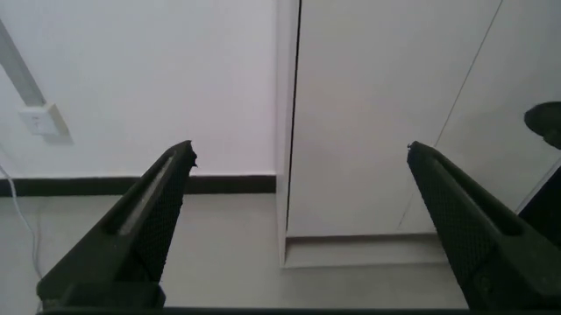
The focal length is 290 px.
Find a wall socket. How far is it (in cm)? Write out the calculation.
Pixel: (41, 117)
Edges: (41, 105), (45, 134)
Span in the image = sqrt((45 - 41)^2 + (134 - 105)^2) = 29 px
True span: about 6.1 cm
Depth = focal length * true span / span in the image = 290 * 6.1 / 29 = 61.0 cm
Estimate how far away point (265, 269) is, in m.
0.597
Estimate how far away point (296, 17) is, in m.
0.286
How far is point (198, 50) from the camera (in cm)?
52.6
